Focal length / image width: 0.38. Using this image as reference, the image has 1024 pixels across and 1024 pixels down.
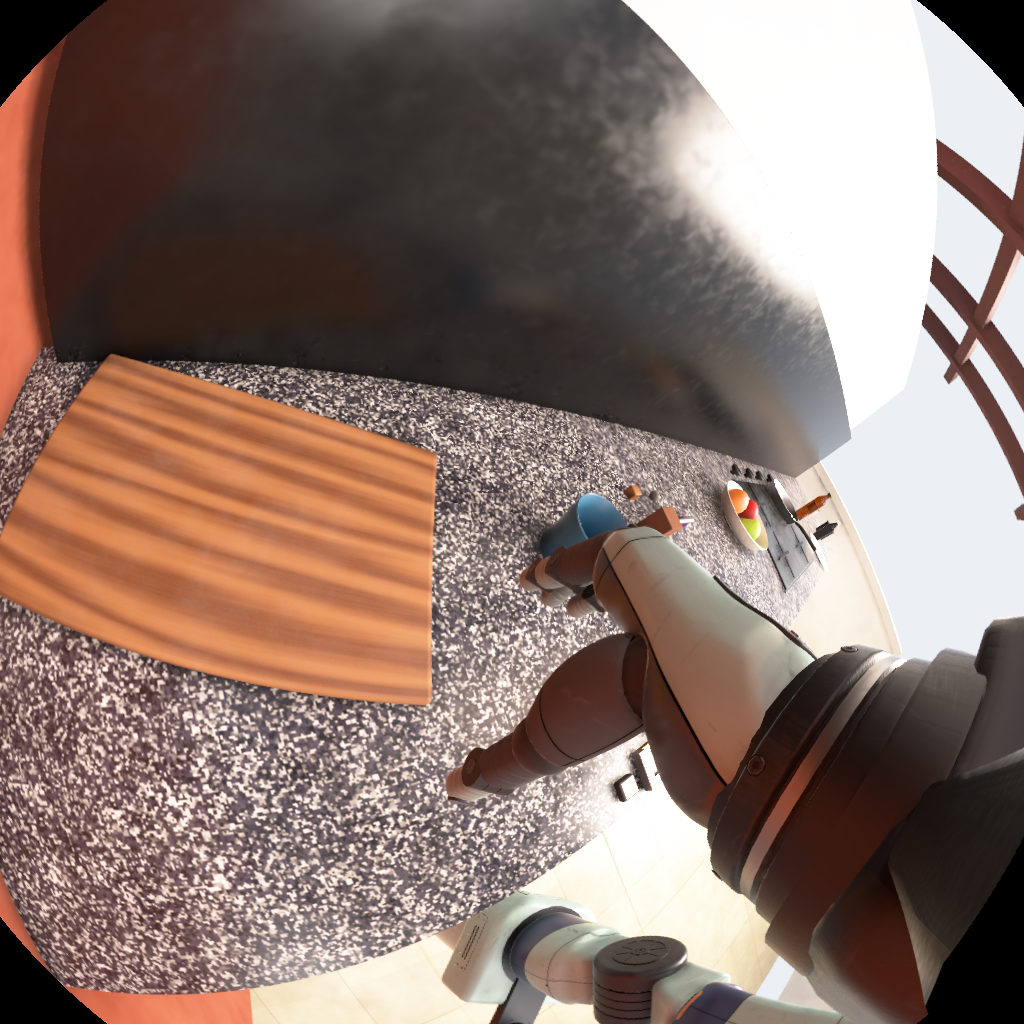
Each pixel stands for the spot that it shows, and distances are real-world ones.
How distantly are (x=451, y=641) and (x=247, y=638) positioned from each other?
0.747 ft

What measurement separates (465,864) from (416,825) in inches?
2.91

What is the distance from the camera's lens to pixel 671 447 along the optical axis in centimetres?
114.7

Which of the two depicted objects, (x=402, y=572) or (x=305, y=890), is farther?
(x=402, y=572)

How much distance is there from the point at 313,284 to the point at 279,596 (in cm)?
37.2

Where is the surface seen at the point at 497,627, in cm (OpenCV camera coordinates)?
(-1.8, 14.6, 48.2)

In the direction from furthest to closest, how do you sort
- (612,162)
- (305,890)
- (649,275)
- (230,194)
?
(649,275) > (612,162) > (230,194) > (305,890)

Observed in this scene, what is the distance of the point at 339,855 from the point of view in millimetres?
242

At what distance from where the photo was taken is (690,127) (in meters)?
0.299

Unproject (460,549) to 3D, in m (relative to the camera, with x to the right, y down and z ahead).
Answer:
(-0.068, 0.049, 0.512)

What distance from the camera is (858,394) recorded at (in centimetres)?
206.1

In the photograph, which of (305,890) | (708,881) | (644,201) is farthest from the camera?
(708,881)

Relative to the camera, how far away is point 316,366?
51.1 centimetres

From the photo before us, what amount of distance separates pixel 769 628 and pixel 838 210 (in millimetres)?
1367

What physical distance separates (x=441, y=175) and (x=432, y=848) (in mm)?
719

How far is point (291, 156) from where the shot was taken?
0.772 feet

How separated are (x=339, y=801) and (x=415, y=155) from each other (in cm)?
65.6

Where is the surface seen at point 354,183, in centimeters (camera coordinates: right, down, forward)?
(-17.0, -35.4, 29.5)

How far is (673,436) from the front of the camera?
117.7cm

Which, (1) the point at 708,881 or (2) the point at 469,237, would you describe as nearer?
(2) the point at 469,237

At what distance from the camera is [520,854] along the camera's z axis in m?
0.329

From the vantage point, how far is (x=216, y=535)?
317 millimetres

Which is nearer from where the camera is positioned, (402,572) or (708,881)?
(402,572)
